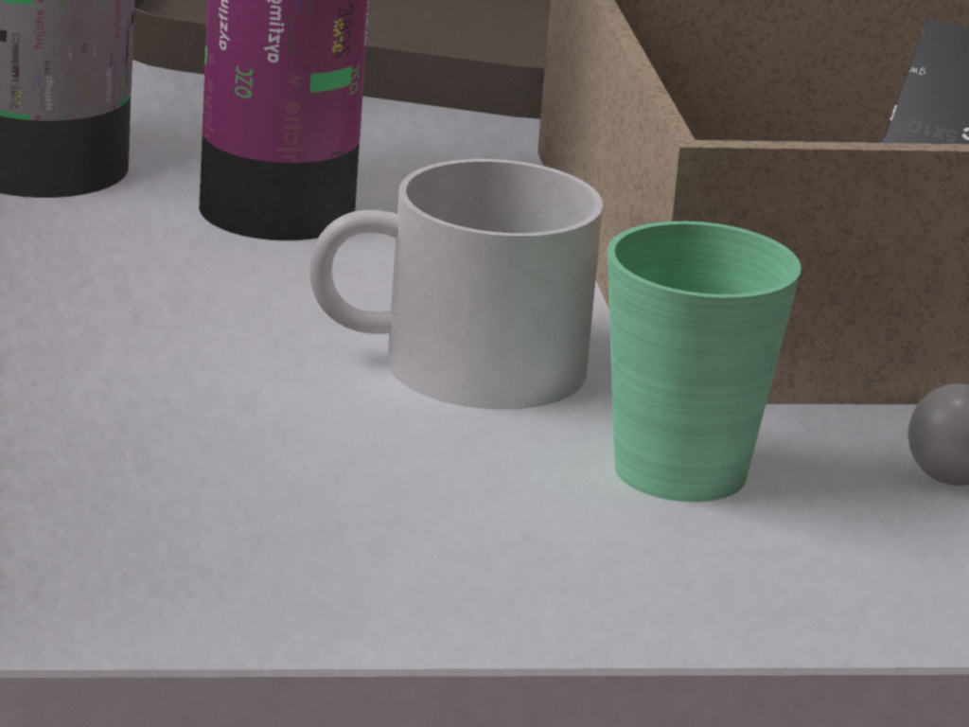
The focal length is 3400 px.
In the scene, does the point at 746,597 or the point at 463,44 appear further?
the point at 463,44

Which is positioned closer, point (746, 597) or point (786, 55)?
point (746, 597)

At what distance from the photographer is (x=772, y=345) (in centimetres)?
137.8

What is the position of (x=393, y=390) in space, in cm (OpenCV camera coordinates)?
(-4.0, 1.2, 147.7)

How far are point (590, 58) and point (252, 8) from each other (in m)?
0.17

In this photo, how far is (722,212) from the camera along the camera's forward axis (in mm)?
1451

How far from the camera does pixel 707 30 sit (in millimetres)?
1729

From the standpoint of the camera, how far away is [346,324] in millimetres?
1488

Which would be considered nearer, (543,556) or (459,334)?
(543,556)

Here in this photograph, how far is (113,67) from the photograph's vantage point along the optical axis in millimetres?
1640

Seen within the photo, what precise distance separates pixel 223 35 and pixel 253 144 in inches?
2.08

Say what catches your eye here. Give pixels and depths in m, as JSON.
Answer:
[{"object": "mug", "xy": [481, 284], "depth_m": 1.444}]

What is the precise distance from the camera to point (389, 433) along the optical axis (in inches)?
56.63

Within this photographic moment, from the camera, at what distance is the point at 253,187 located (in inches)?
63.41

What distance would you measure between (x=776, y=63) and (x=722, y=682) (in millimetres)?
544

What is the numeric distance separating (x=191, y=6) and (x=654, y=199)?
0.51 meters

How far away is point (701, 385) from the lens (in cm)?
137.1

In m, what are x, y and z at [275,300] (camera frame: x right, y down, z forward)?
(-0.095, -0.029, 1.556)
